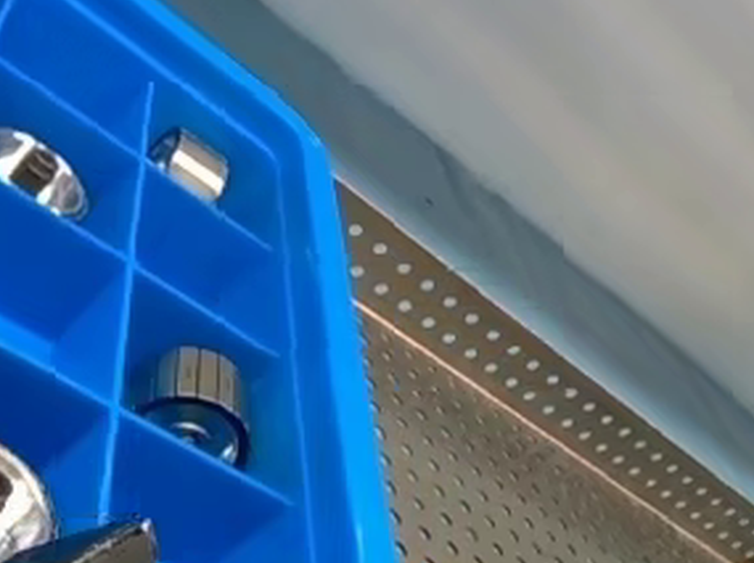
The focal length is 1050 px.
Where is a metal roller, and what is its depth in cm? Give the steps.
Location: (191, 397)
Edges: (154, 371), (246, 422)
Span in pixels = sqrt((246 - 154)^2 + (422 - 371)^2) = 105 px
True span ≈ 2.6 cm
Distance = focal length * true span / span in pixels = 1050 * 2.6 / 105 = 26.0 cm
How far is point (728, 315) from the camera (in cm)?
84.6
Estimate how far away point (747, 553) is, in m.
0.68
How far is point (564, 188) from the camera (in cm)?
75.3
